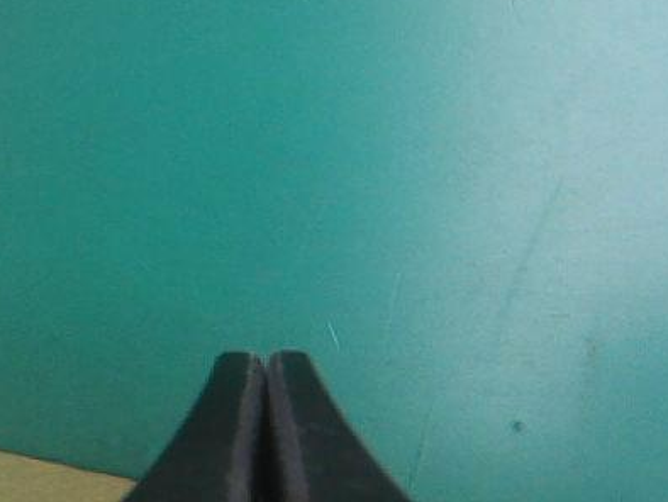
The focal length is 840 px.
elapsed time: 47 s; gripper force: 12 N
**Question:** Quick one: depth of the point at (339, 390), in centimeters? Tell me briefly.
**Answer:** Roughly 34.1 centimetres.

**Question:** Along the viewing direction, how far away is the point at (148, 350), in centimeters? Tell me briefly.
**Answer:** About 37.3 centimetres from the camera.

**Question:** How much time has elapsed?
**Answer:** 47 seconds

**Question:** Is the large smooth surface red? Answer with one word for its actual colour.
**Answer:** Green

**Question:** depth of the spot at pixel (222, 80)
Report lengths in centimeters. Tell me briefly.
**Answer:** Looks like 37.1 centimetres.

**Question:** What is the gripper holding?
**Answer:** The gripper doesn't appear to be holding anything.

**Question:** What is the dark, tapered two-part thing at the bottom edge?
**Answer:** It is the gripper, with its two fingers close together.

